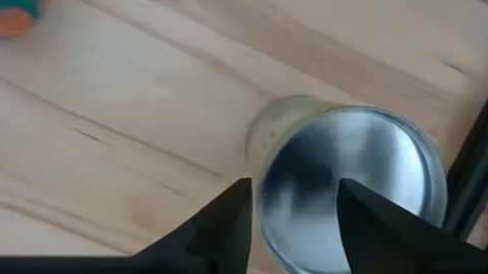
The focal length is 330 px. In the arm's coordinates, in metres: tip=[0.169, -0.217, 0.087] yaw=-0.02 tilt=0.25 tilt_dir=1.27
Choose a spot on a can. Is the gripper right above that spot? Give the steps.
Can: at (317, 141)
Where the gripper would land: (295, 192)
Error right in the image ≈ 0.008 m
Error up in the image ≈ 0.017 m
Image right, in the arm's axes = (cos(yaw), sin(yaw)) = (cos(-0.02), sin(-0.02)) = (1.000, -0.020)
Image up, in the arm's axes = (-sin(yaw), cos(yaw)) = (0.020, 1.000)
Move = error right * image right + error up * image up = 0.008 * (1.000, -0.020) + 0.017 * (0.020, 1.000) = (0.008, 0.017) m
Target = tip + move = (0.169, -0.217) + (0.008, 0.017) = (0.177, -0.200) m
Distance to move = sqrt(0.008^2 + 0.017^2) = 0.019 m
Lined up (within 0.02 m)? 0.019 < 0.02, so yes
